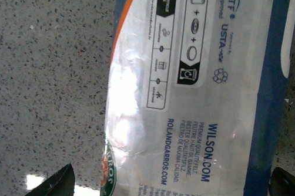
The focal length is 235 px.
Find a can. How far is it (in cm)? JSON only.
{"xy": [195, 118], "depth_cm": 7.5}
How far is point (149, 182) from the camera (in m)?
0.082
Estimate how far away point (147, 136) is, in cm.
8.0
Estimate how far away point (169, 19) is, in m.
0.072
